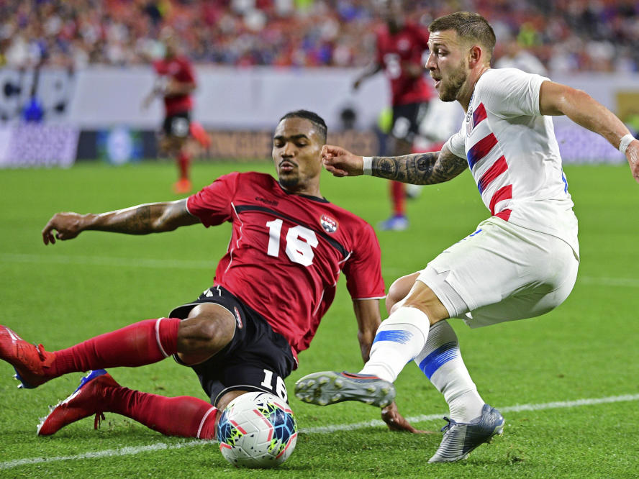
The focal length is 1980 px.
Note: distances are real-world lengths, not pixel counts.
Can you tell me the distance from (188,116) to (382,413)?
89.0ft

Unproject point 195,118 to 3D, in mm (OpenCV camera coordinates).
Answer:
(-3047, -2976, 48639)

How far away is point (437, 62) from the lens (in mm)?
7732

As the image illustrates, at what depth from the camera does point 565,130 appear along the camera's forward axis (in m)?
54.3

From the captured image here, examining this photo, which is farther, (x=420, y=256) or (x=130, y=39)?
(x=130, y=39)

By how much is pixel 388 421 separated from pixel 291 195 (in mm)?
1081

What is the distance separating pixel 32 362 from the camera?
7411mm

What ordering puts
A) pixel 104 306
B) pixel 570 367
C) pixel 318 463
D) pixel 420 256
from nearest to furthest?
pixel 318 463, pixel 570 367, pixel 104 306, pixel 420 256

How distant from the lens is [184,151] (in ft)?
110

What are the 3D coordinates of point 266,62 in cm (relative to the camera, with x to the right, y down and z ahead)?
(-141, -473, 5301)

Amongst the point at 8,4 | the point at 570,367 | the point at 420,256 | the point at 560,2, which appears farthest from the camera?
the point at 560,2

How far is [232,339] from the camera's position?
7673 mm

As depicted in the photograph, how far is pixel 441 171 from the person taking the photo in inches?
341

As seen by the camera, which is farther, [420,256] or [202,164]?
[202,164]

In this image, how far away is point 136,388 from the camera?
985 cm

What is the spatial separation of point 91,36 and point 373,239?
40685 mm

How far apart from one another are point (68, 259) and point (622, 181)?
25092mm

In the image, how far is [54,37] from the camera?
156 ft

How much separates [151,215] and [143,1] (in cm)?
4483

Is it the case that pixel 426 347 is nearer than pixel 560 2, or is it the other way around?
pixel 426 347

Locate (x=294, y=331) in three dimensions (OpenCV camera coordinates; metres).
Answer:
(-0.10, 0.38, 8.27)

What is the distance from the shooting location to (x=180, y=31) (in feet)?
170

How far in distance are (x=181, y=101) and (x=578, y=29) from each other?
33246 mm
